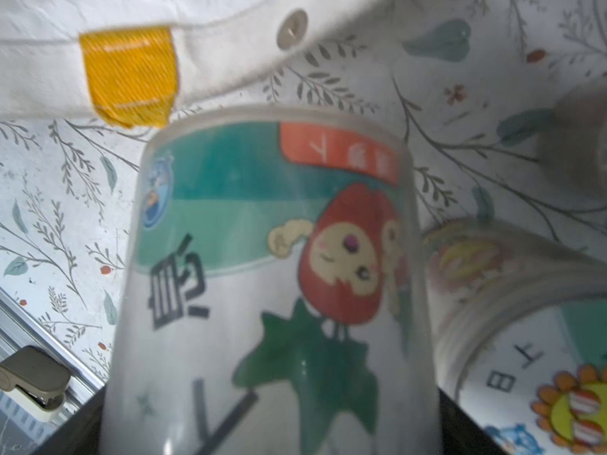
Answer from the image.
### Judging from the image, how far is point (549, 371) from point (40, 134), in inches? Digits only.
12.5

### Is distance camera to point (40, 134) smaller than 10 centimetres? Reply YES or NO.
NO

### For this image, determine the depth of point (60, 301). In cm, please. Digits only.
23.7

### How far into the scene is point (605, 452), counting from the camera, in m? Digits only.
0.109

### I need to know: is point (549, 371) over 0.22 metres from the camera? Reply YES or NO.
NO

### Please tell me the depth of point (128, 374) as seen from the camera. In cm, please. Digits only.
5.8

